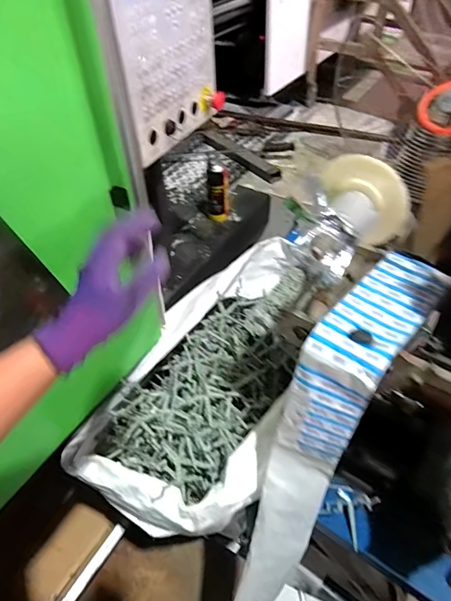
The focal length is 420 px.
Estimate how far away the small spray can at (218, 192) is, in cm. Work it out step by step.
Opposite edges: (217, 164), (219, 222)
Real size ≈ 18.4 cm
Size in the image = √((219 − 217)² + (222 − 164)²) = 58 px
Distance = focal length × real size / size in the image = 420 × 18.4 / 58 = 133.2 cm
